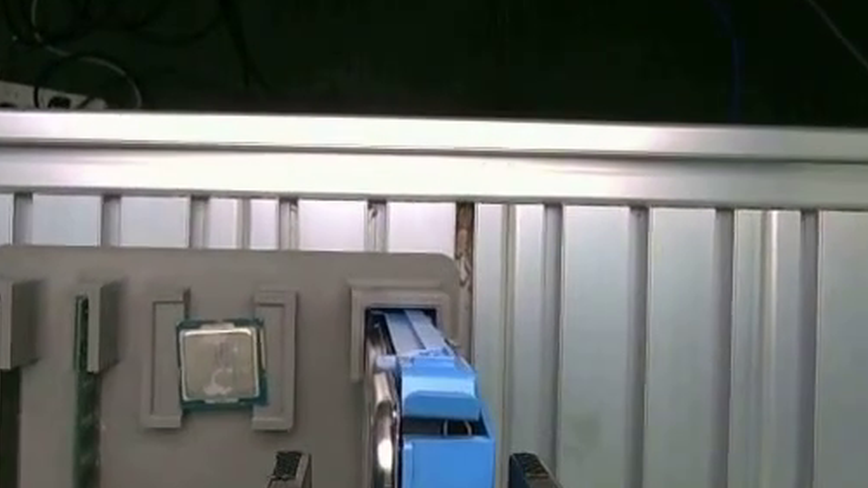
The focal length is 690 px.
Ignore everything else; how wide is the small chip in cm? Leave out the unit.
3.5
